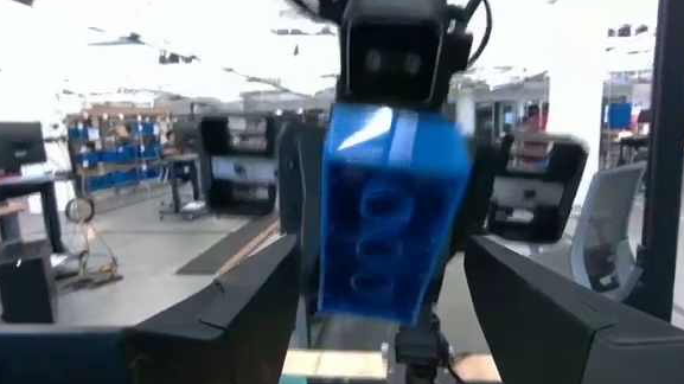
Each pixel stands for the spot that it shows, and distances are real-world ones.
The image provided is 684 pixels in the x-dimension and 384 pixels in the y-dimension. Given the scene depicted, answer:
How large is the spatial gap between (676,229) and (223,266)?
4047 mm

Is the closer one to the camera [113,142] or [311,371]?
[311,371]

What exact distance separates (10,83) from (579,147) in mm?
5911

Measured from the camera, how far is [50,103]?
4.841m

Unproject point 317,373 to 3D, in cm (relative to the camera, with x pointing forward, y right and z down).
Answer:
(78.1, -5.0, 36.8)

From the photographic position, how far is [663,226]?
54.0 centimetres

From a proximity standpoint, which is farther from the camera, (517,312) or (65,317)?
(65,317)

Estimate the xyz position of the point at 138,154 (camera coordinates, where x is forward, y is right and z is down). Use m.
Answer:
(5.623, -2.943, -0.541)

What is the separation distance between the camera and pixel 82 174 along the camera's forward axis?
4.571 meters

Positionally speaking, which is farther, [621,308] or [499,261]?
[499,261]

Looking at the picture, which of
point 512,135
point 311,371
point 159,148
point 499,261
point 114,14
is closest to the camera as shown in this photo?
point 499,261

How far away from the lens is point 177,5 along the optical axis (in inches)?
190.51

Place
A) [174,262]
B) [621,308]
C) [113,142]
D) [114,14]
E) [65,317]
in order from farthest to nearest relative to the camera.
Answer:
[113,142] > [114,14] > [174,262] > [65,317] > [621,308]

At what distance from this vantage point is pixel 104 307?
3.260 metres

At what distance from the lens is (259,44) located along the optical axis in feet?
17.587

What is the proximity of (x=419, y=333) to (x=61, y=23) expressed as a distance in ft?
19.399

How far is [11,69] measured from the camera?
4.463 m

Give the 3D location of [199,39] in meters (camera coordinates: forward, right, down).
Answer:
(5.366, -1.978, -2.122)

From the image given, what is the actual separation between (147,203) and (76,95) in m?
2.240

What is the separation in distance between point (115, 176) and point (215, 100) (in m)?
1.733

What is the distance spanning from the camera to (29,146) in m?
3.939

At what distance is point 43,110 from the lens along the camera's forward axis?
4.774m

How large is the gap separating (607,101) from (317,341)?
463.6cm
